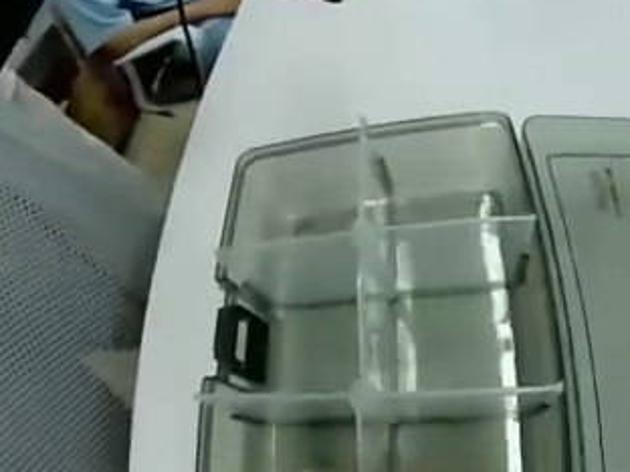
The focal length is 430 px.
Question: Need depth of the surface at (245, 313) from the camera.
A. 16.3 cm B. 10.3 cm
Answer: A

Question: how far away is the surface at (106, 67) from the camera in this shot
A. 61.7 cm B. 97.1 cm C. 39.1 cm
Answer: B

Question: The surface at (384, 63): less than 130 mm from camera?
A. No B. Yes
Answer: A

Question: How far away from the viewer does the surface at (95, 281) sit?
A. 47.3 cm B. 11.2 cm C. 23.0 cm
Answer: C

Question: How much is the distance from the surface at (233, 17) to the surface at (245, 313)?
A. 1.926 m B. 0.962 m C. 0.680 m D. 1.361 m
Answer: B

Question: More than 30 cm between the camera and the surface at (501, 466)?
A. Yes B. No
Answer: B

